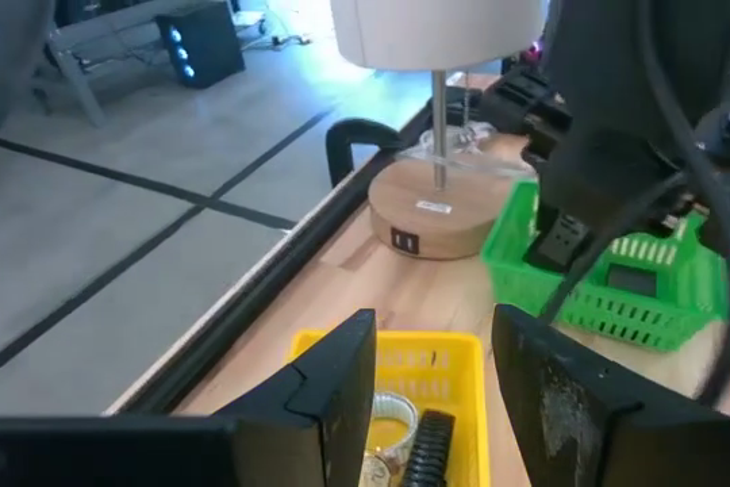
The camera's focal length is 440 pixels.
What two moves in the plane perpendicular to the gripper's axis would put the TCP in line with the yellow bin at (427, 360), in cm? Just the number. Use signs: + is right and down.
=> [0.7, 10.1]
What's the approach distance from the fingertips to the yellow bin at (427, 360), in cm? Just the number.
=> 13.2
